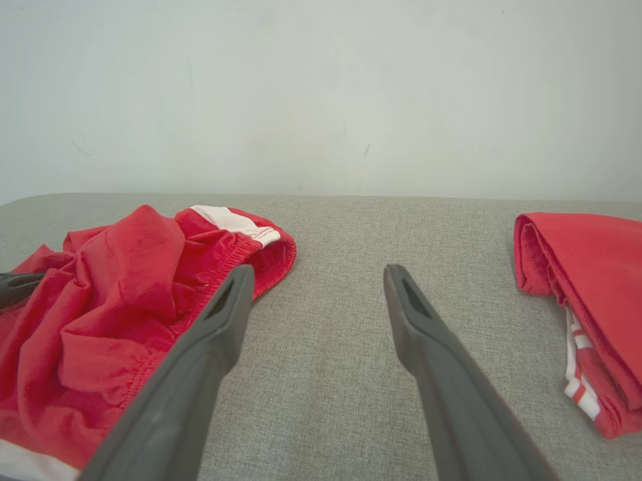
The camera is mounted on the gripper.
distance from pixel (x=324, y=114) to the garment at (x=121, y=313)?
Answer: 38.3 centimeters.
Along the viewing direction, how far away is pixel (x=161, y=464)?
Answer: 5.4 centimeters.
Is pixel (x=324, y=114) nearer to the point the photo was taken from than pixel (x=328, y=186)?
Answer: Yes.
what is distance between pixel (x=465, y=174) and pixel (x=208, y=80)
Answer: 40.1 centimeters.
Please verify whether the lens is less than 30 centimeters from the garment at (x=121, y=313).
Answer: Yes.
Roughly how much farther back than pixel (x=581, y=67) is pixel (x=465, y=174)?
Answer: 11.3 centimeters.
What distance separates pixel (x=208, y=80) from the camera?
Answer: 48.1 centimeters.
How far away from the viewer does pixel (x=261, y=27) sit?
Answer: 42.0 centimeters.
